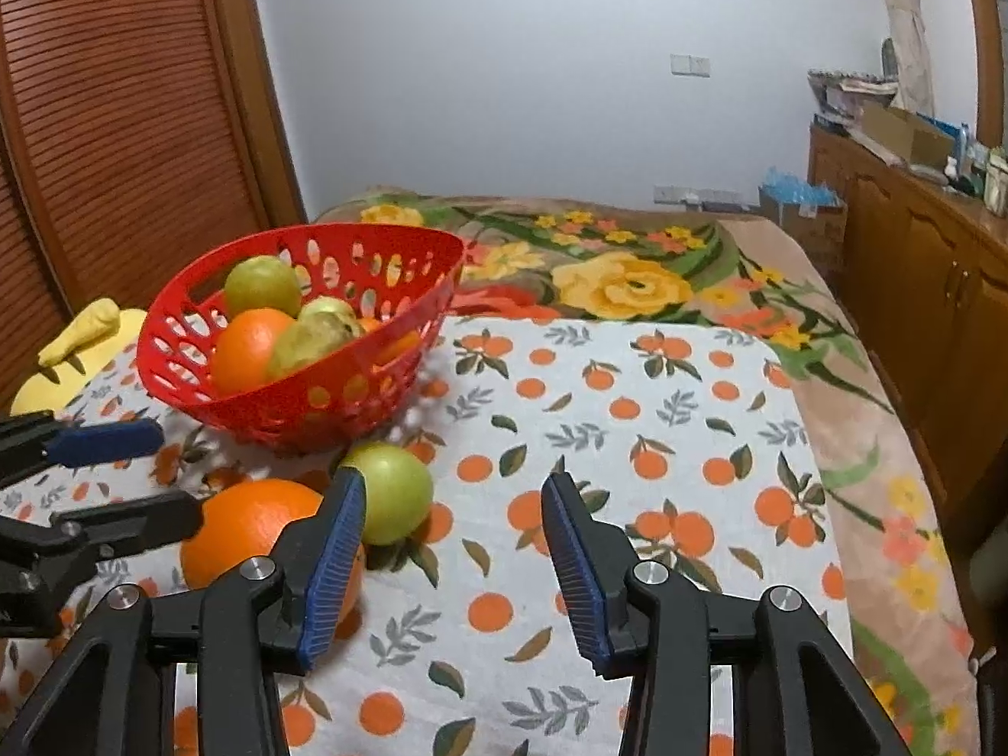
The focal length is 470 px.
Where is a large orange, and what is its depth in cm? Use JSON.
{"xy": [246, 515], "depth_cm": 17.1}
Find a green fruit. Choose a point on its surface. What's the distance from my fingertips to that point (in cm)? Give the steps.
Where the fingertips would meet: pixel (456, 488), depth ≈ 12.9 cm
Green fruit: pixel (395, 478), depth ≈ 21.7 cm
Forward = object depth - fingertip depth = 21.7 - 12.9 = 8.8 cm
Right of the fingertips ≈ -2.8 cm
Down from the fingertips ≈ 2.0 cm
Distance = √(forward² + right² + down²) = √(8.8² + (-2.8)² + 2.0²) = 9.4 cm
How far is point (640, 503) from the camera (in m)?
0.23
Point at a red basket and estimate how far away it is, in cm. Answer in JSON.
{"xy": [395, 271], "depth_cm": 39.3}
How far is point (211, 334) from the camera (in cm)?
34.8
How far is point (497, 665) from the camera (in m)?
0.17
